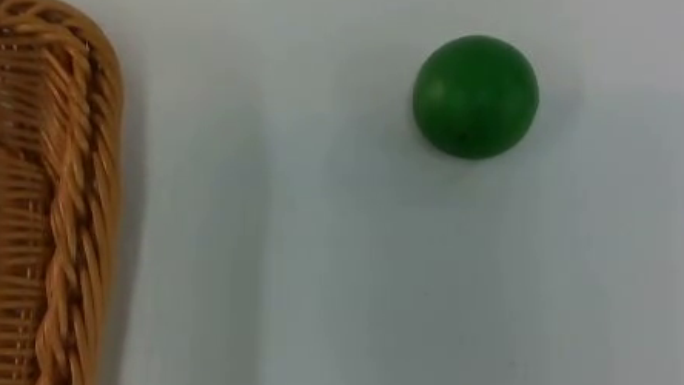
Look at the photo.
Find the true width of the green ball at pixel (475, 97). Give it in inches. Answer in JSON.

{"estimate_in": 1.7}

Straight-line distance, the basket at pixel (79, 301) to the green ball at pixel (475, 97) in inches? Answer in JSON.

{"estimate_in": 6.1}

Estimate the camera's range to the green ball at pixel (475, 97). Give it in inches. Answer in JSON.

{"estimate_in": 13.0}

